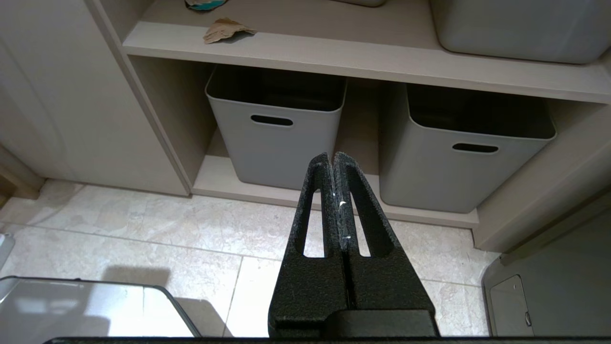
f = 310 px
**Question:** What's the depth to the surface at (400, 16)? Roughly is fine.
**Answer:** 20 in.

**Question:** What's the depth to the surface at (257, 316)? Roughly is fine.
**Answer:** 25 in.

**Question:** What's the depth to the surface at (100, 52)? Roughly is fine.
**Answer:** 17 in.

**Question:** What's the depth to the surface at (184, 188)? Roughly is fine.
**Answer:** 30 in.

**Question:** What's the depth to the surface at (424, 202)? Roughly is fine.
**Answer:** 28 in.

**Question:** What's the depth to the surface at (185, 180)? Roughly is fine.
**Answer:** 29 in.

